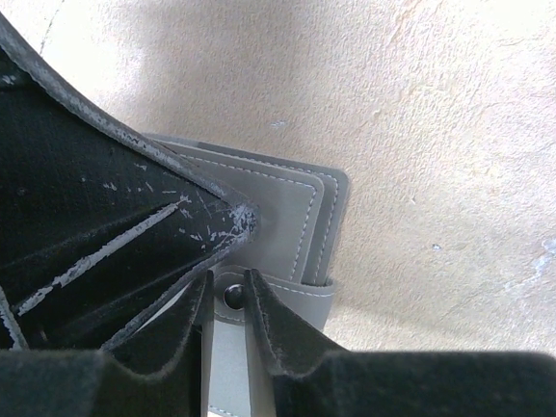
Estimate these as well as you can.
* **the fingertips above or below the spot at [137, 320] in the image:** above
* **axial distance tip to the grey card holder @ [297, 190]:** 18 millimeters
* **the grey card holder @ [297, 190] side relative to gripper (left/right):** right
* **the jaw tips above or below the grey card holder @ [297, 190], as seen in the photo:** below
